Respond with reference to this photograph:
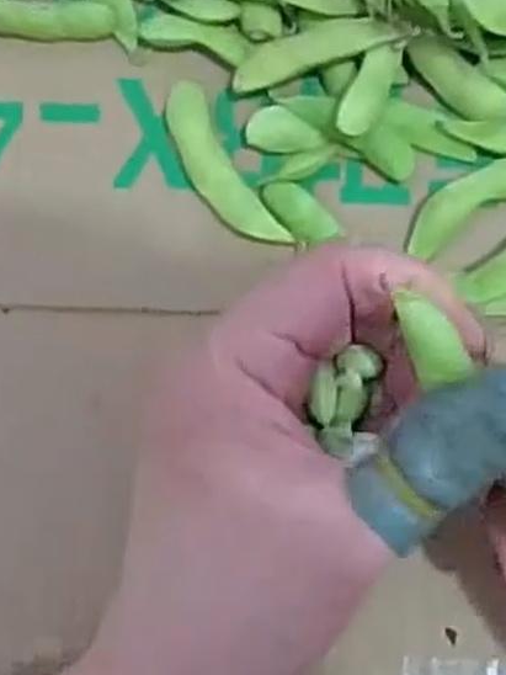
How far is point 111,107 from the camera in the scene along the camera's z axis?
311mm

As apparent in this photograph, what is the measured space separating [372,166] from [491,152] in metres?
0.036

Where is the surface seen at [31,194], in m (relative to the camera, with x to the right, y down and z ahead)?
(-0.069, -0.045, 0.307)

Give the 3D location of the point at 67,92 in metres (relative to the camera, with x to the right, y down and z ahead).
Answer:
(-0.059, -0.077, 0.311)

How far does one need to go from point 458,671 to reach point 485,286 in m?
0.110

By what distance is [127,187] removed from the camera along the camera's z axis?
1.000 feet

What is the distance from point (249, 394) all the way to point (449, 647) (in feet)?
0.358

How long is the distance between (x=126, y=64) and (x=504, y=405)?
0.591 ft

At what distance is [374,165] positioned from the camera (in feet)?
0.968

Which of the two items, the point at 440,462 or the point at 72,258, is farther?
the point at 72,258

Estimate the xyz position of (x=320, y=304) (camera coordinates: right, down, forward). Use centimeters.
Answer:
(1.6, -0.7, 22.1)

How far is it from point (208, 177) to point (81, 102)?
51mm

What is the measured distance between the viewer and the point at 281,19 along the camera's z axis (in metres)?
0.306

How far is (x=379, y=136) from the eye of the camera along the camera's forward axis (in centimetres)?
29.4

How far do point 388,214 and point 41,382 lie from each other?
0.382 feet

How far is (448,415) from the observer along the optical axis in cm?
19.5

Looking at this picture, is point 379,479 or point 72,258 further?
point 72,258

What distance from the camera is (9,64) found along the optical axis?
0.313m

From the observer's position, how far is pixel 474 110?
296 millimetres

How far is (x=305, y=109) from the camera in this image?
0.971 feet
